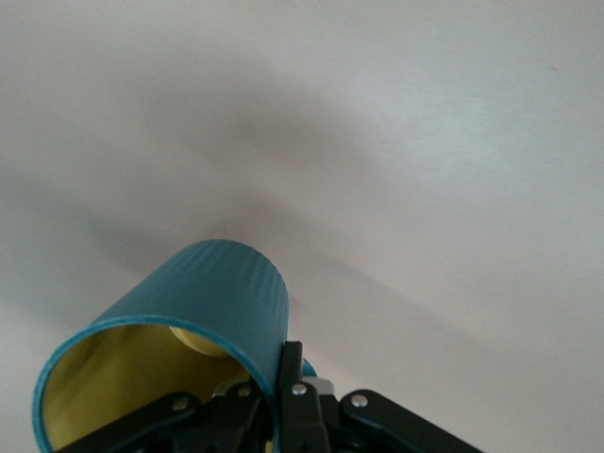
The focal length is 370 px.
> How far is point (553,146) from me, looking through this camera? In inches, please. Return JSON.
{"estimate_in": 9.2}
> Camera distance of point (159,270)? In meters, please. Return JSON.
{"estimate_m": 0.156}
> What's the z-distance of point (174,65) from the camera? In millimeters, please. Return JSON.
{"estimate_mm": 243}
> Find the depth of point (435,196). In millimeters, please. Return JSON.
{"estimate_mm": 251}
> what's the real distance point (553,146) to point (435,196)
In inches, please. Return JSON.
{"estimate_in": 3.1}
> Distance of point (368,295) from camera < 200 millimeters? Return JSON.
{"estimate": false}
